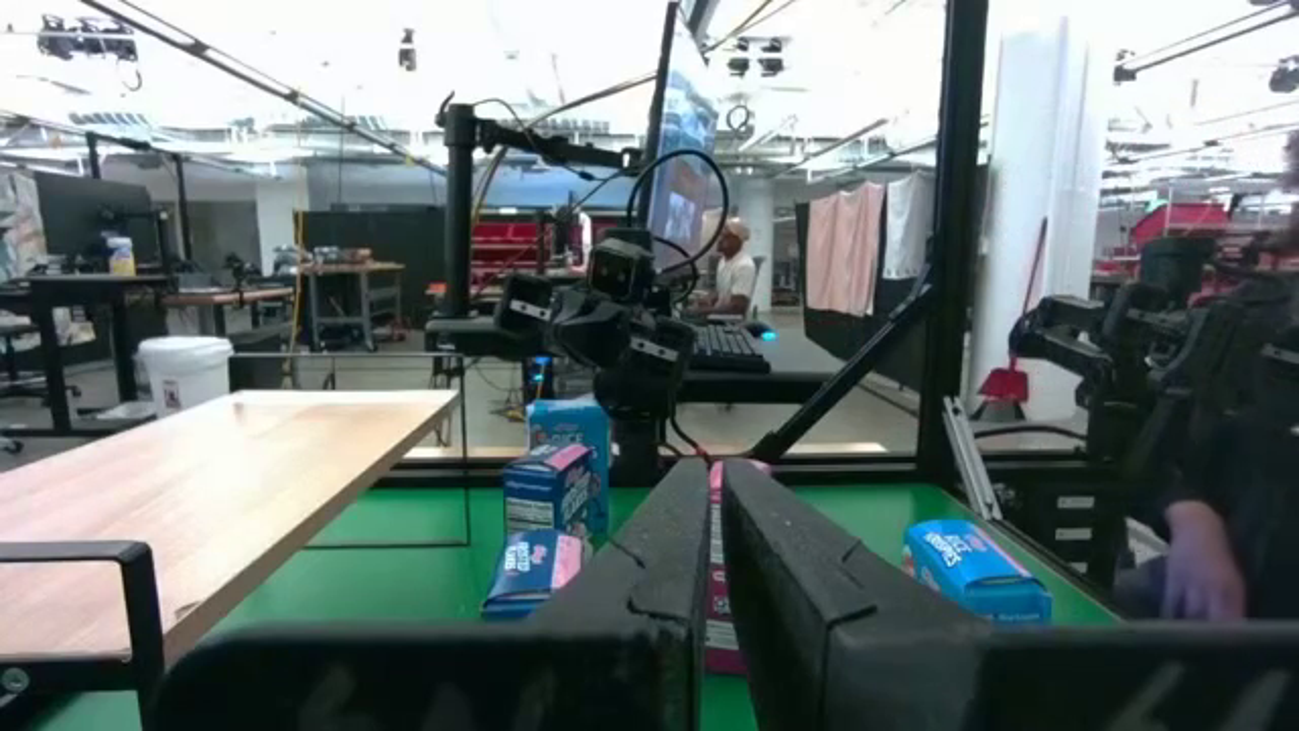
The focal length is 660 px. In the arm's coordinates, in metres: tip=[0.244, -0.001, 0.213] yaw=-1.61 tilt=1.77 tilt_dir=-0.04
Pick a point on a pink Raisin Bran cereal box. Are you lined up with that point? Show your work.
Pink Raisin Bran cereal box: pixel (723, 660)
Spot straight below the gripper: below the image
Error right in the image ≈ 0.032 m
Error up in the image ≈ 0.276 m
Image right, in the arm's axes = (cos(yaw), sin(yaw)) = (cos(-1.61), sin(-1.61)) = (-0.039, -0.999)
Image up, in the arm's axes = (-sin(yaw), cos(yaw)) = (0.999, -0.039)
Move = error right · image right + error up · image up = 0.032 · (-0.039, -0.999) + 0.276 · (0.999, -0.039) = (0.274, -0.043) m
Target = tip + move = (0.244, -0.001) + (0.274, -0.043) = (0.518, -0.044) m
Distance to move = √(0.274² + (-0.043)²) = 0.277 m
Lined up (within 0.02 m)? 0.277 ≥ 0.02, so no
